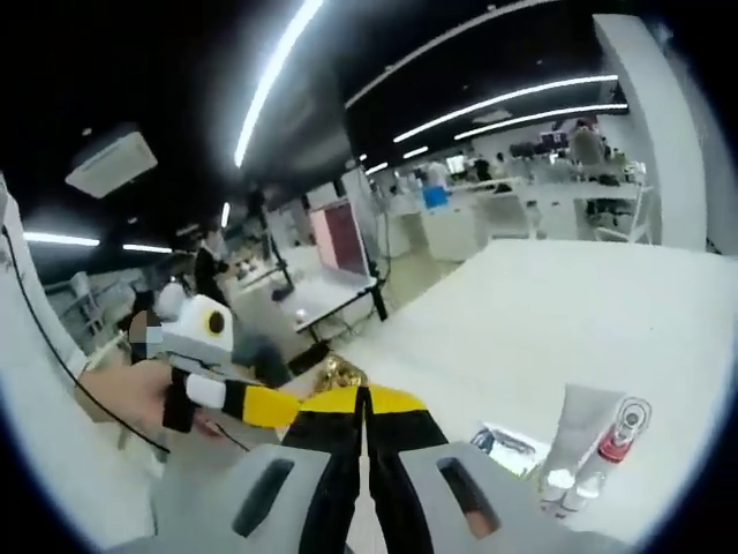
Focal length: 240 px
Query: How far off is the small packet at x=507, y=443 from whoever took this picture in cm? Use a full sentence.
Result: The small packet at x=507, y=443 sits 24.6cm from the camera.
Query: Compute the norm of the vector from the small packet at x=507, y=443 to the spot at pixel x=512, y=374. Use cm. Use a full sentence.
Result: The small packet at x=507, y=443 and the spot at pixel x=512, y=374 are 15.2cm apart.
Query: What is the depth value of the spot at pixel x=477, y=413 in cm? Use a full sentence.
Result: In camera coordinates, the spot at pixel x=477, y=413 has a depth of 32.5cm.
Query: I need to know: is the spot at pixel x=362, y=268 over 30cm from the camera?
Result: Yes.
Query: Give me the direct distance from the spot at pixel x=362, y=268 to the spot at pixel x=491, y=146. Use cm. Use a full sentence.
Result: The actual distance between the spot at pixel x=362, y=268 and the spot at pixel x=491, y=146 is close to 473.3cm.
